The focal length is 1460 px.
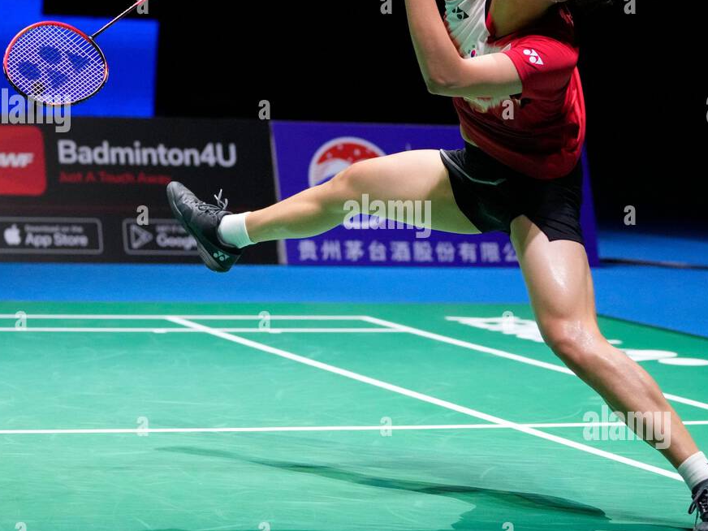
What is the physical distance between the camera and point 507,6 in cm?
454

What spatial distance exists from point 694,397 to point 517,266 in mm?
4929

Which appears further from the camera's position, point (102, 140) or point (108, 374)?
point (102, 140)

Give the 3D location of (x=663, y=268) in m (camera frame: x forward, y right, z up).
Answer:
(12.33, 2.63, -0.02)

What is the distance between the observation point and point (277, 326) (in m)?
8.55

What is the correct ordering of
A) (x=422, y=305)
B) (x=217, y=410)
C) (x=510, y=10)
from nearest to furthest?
1. (x=510, y=10)
2. (x=217, y=410)
3. (x=422, y=305)

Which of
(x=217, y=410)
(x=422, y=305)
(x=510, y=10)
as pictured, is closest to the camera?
(x=510, y=10)

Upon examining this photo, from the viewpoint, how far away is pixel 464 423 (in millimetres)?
6168

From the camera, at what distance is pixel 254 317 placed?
8.96 meters

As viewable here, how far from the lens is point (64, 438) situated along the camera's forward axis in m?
5.61

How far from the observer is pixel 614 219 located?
54.5ft

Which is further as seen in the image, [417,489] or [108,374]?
[108,374]

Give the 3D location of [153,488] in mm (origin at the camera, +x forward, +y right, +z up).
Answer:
(4917, -672, -748)

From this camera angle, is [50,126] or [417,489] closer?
[417,489]

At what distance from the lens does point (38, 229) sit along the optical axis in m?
10.9

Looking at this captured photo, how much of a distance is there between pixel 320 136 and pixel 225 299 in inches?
82.9

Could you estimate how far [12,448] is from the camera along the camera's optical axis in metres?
5.43

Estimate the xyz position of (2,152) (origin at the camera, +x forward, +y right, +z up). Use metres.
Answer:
(10.70, -2.57, 0.83)

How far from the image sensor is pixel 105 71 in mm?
5114

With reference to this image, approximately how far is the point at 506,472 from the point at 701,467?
3.21 ft

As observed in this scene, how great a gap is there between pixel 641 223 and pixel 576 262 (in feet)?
38.7

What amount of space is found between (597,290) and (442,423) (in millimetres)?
4891

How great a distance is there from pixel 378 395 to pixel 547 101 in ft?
8.23
